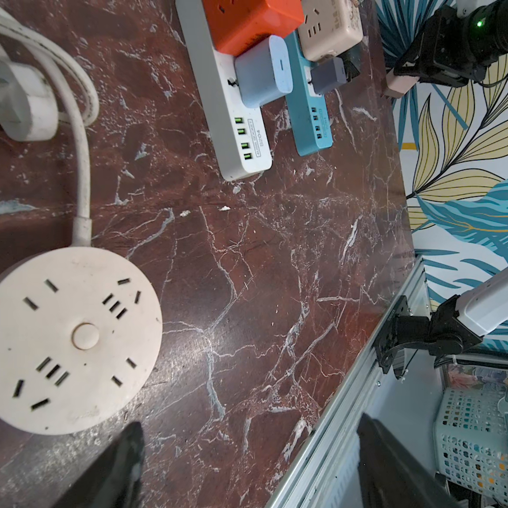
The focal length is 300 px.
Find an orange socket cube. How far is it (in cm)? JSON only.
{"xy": [243, 21], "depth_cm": 23.7}
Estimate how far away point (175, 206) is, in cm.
26.0
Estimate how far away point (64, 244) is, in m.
0.194
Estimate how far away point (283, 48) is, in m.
0.266
